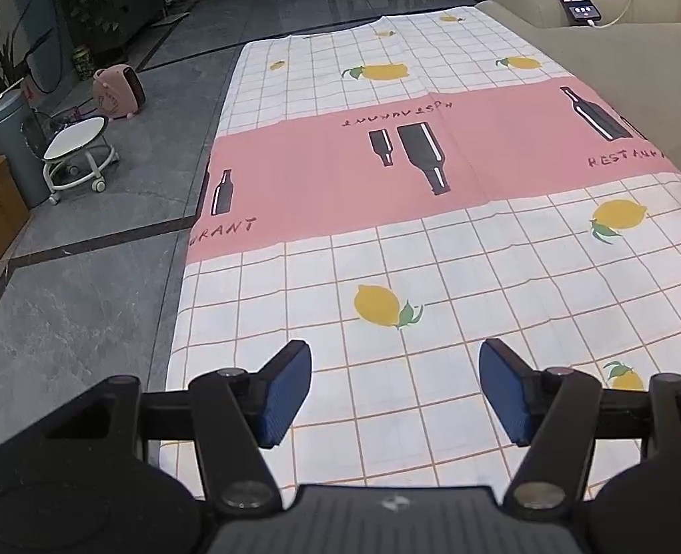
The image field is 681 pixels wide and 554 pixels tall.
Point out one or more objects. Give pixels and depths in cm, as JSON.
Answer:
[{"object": "cloth", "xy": [459, 253], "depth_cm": 47.2}, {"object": "stool", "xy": [76, 153], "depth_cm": 146.3}]

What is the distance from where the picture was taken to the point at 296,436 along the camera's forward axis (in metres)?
0.363

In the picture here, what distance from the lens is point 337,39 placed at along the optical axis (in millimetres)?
997

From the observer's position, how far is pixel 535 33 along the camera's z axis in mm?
902

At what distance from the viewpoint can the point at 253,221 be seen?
0.565 metres

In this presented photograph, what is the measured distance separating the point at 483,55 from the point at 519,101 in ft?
0.676

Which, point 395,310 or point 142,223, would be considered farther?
point 142,223

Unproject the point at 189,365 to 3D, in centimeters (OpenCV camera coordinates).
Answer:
(-13.7, 8.1, 43.1)

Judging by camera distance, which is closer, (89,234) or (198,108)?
(89,234)

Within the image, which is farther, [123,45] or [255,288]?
[123,45]

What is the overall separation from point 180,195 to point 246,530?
1458 millimetres

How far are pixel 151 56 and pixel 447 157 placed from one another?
276.3 cm

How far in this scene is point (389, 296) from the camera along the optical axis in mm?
449

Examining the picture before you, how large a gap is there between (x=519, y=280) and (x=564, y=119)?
1.071 feet

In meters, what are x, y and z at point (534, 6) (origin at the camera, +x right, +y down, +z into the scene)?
(0.447, -0.636, 0.981)

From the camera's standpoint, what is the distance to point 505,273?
1.448 feet

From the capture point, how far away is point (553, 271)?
0.432 meters

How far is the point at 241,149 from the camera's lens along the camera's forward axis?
700 mm
